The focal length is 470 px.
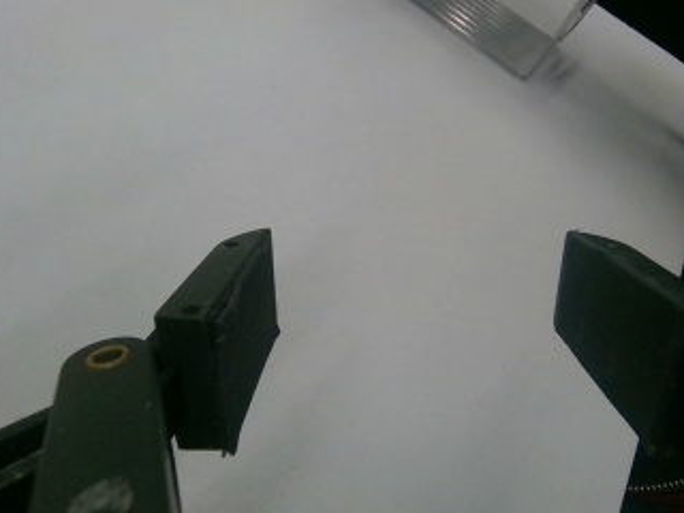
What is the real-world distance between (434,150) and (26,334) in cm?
21.1

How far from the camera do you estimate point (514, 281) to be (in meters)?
0.231

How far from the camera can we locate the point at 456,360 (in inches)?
7.77

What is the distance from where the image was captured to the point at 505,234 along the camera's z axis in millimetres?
248

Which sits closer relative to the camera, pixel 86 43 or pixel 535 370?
pixel 535 370

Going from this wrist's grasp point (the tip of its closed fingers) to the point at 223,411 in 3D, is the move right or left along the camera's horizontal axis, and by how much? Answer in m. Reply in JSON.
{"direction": "left", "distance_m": 0.036}

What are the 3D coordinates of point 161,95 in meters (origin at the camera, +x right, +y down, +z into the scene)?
(-0.087, -0.078, 0.230)

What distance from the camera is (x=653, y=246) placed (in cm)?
28.1

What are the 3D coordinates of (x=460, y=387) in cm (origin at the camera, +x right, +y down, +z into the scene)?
(5.0, 5.5, 19.1)

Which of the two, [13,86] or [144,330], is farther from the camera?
[13,86]

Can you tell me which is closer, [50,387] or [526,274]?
[50,387]

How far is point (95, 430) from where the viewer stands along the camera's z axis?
0.187 feet

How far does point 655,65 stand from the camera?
1.397 feet

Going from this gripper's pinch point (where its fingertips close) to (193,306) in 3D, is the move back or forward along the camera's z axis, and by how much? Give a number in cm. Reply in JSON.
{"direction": "back", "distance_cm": 3.5}

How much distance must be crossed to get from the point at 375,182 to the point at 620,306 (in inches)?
6.60

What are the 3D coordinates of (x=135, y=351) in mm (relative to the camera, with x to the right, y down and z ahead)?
(-32, 15, 74)

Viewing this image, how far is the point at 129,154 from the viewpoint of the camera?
20.7cm

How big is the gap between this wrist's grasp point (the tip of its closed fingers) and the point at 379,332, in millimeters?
89

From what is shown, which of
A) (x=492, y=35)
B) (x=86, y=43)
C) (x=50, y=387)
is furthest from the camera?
(x=492, y=35)

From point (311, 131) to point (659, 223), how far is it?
0.238m

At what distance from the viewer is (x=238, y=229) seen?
0.661ft

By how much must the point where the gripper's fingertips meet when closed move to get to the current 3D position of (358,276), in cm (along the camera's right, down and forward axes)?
(-0.9, 0.7, 9.5)

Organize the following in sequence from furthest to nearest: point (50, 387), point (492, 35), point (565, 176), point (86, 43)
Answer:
1. point (492, 35)
2. point (565, 176)
3. point (86, 43)
4. point (50, 387)

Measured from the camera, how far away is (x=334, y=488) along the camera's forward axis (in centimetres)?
15.8

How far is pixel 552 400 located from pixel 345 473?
10.1 cm

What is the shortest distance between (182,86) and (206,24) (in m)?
0.056
